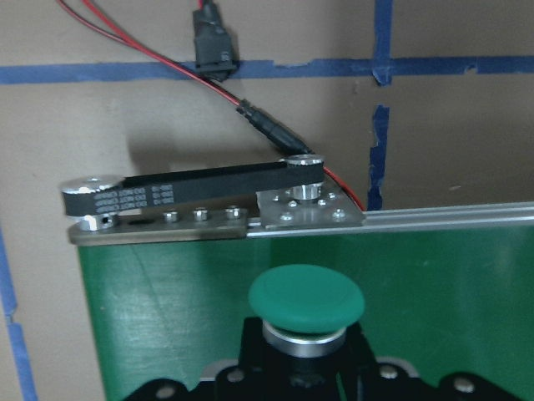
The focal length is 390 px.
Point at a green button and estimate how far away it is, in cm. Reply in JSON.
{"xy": [301, 298], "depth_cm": 13.6}
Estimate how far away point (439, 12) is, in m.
0.218
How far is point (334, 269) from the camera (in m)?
0.180
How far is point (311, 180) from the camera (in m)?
0.199
